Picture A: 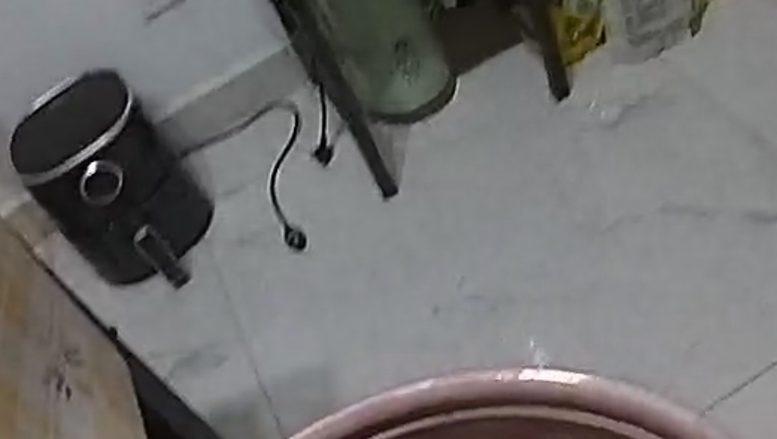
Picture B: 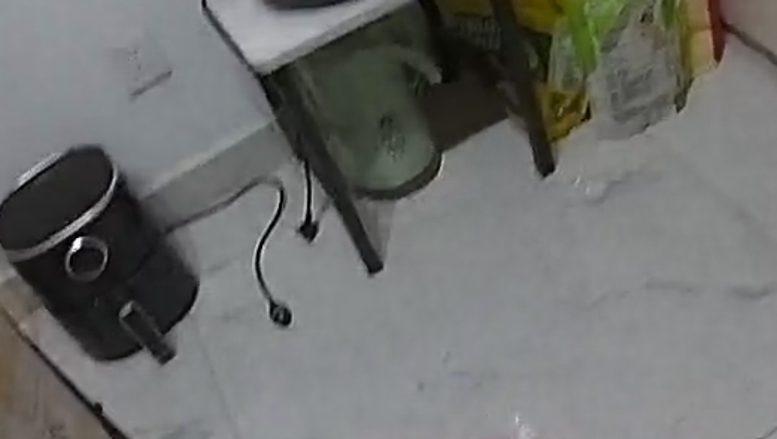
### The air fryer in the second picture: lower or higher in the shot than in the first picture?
lower

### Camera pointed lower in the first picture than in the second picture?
yes

